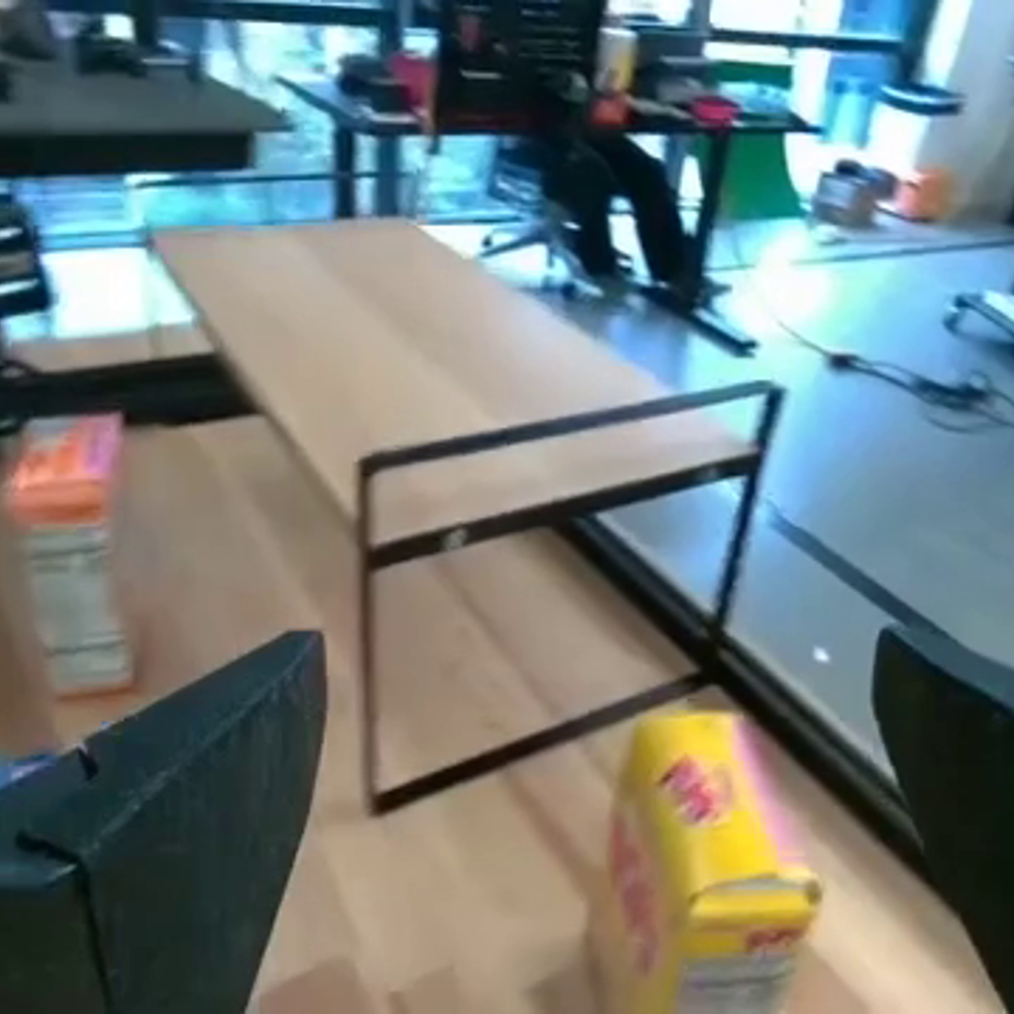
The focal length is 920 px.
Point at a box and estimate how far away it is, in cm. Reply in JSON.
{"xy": [66, 474], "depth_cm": 40.8}
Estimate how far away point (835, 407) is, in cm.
296.7
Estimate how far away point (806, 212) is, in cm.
468.2
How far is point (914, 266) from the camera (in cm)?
438.7
